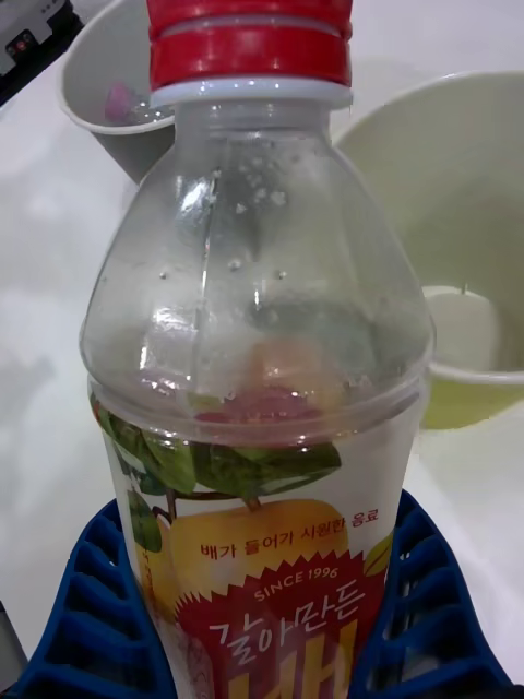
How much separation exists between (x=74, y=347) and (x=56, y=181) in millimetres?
321

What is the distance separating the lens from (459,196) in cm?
35.2

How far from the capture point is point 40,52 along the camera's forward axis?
1.951m

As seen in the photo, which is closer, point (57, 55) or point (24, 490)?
point (24, 490)

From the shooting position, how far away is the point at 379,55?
2.013 ft

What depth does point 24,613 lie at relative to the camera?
42.9cm

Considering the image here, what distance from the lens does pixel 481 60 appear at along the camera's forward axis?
22.07 inches

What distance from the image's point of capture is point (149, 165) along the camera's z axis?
0.370m

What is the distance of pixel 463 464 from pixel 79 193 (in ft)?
2.122

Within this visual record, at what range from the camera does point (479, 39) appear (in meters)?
0.573

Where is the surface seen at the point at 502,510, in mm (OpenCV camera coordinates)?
(214, 138, 371)

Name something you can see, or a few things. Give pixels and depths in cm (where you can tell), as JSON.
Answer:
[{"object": "green bin", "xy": [459, 250], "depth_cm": 40.5}, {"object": "bottle", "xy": [262, 360]}]

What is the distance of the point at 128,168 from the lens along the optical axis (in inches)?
15.64

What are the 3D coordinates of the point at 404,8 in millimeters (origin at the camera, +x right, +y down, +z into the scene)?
(220, -517, 635)

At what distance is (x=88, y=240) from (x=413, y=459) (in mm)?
520

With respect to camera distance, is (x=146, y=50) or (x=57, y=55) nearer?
(x=146, y=50)

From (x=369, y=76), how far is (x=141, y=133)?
42.7 cm

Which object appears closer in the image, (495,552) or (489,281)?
(495,552)
